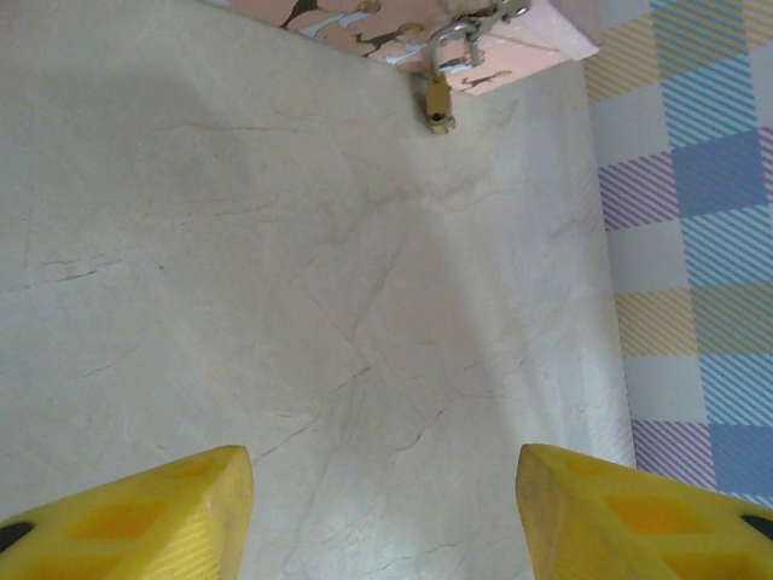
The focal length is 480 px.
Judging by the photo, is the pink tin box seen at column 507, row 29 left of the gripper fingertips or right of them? Right
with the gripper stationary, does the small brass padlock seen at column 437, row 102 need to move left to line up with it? Yes
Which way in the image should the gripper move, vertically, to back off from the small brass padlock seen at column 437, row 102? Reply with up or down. Down
